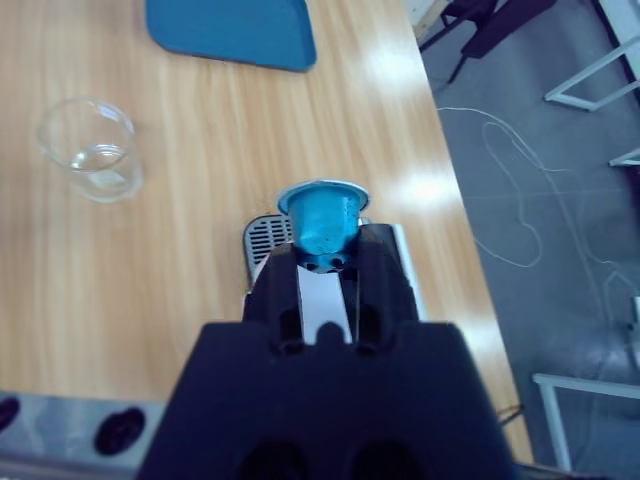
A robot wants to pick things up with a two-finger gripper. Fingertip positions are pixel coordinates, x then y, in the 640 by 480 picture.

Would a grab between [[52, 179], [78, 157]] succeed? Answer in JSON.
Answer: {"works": true}

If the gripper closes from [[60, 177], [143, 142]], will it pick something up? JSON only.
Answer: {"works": true}

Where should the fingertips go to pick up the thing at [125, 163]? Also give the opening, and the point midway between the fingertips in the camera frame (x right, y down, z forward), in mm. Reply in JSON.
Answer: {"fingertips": [[51, 170], [142, 145]], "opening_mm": 90, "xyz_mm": [-248, -105, 318]}

